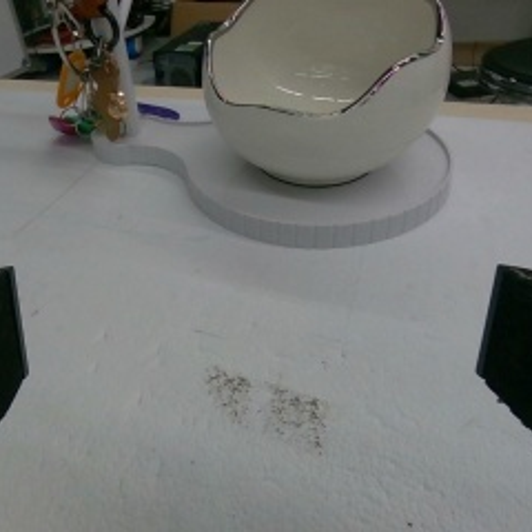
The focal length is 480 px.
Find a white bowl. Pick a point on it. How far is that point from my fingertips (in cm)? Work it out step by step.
Where the fingertips would meet: pixel (237, 293), depth ≈ 11.2 cm
White bowl: pixel (329, 69), depth ≈ 31.2 cm
Forward = object depth - fingertip depth = 31.2 - 11.2 = 20.0 cm
Right of the fingertips ≈ 7.6 cm
Down from the fingertips ≈ -13.4 cm
Total distance = √(forward² + right² + down²) = √(20.0² + 7.6² + (-13.4)²) = 25.2 cm
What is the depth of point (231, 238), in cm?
27.6
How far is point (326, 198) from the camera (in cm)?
27.4
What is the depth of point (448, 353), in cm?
20.1
